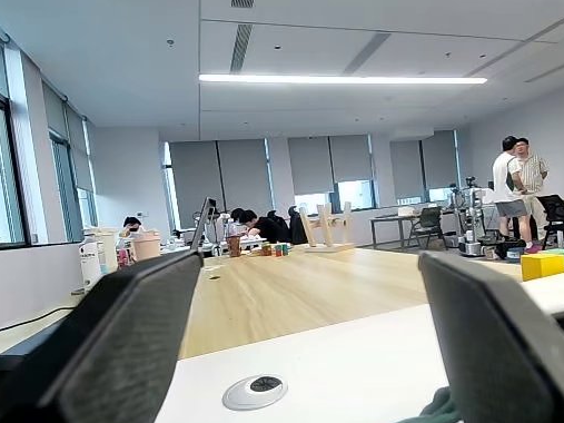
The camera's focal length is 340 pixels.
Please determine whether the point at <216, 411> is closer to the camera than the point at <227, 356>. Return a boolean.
True
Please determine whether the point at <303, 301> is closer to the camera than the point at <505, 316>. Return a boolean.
False
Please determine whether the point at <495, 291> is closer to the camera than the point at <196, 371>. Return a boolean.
True
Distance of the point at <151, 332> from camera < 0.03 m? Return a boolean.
False
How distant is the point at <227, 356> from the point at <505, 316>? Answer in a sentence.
The segment joining the point at <505, 316> and the point at <227, 356> has a length of 0.327 m.
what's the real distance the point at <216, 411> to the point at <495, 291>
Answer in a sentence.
In the real scene, the point at <216, 411> and the point at <495, 291> are separated by 0.246 m, point to point.
